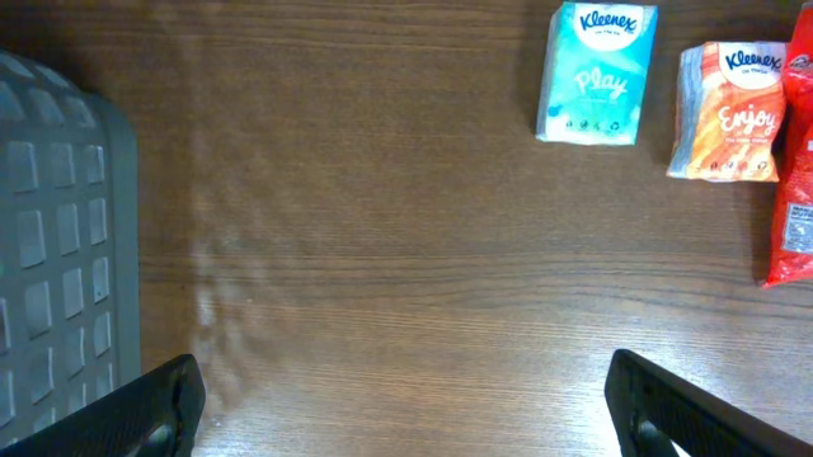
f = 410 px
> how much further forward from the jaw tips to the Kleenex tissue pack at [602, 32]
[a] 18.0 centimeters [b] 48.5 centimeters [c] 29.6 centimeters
[a]
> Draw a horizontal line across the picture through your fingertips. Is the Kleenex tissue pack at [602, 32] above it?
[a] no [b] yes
[b]
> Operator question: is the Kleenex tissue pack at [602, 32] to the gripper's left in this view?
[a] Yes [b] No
[b]
